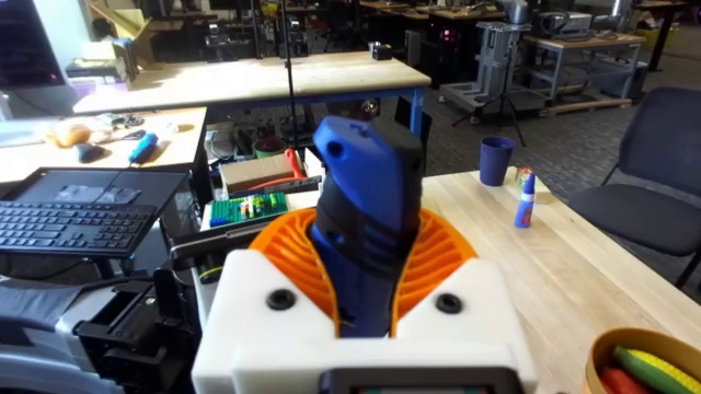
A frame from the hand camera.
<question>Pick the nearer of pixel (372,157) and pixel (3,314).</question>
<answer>pixel (372,157)</answer>
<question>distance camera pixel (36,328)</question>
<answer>35.9 centimeters</answer>
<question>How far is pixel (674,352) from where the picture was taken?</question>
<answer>45.5 centimeters</answer>
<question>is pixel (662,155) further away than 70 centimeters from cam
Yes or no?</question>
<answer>yes</answer>
